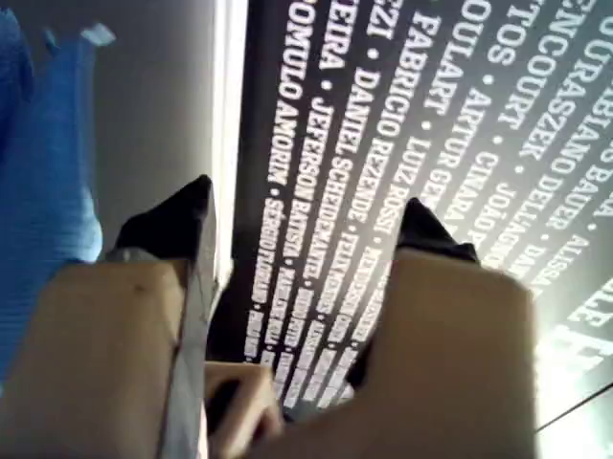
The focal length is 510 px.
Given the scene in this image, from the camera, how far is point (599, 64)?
51.0 cm

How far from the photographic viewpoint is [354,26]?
542 mm

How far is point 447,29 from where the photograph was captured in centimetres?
52.0

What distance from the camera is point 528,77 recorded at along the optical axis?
54.0 centimetres

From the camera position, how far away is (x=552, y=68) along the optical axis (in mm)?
526

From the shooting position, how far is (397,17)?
524 millimetres

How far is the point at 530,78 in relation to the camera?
1.773 feet
